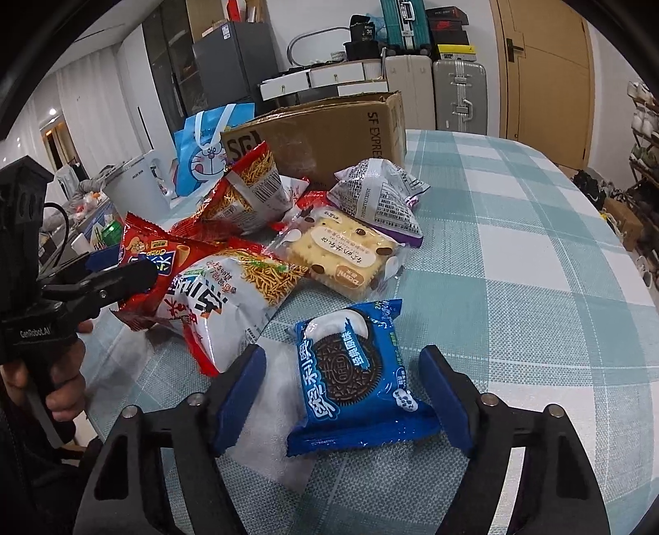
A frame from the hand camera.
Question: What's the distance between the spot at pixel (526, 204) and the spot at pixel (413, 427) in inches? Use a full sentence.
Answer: A straight line from the spot at pixel (526, 204) to the spot at pixel (413, 427) would be 12.5 inches long.

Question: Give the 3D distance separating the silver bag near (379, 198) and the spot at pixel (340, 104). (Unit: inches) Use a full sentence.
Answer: The estimated distance from the spot at pixel (340, 104) to the silver bag near (379, 198) is 4.8 inches.

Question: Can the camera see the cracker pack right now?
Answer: Yes

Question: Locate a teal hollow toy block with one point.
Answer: The camera can't see the teal hollow toy block from here.

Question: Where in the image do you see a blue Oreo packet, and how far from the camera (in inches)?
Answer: (354, 375), 4.5 inches

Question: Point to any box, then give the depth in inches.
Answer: (321, 136), 10.0 inches

